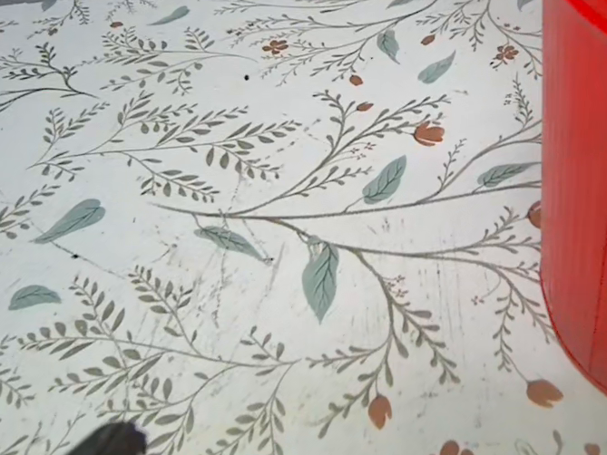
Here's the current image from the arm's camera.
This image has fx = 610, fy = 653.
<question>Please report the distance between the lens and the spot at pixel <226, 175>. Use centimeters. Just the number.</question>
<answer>32.2</answer>
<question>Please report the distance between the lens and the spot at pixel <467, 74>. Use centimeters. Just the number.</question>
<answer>32.4</answer>
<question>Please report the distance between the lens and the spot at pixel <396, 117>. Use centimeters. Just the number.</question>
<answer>31.8</answer>
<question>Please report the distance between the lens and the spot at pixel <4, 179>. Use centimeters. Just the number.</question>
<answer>36.0</answer>
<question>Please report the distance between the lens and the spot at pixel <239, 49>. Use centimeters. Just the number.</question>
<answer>38.8</answer>
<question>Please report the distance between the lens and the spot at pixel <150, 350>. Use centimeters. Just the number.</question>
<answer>27.1</answer>
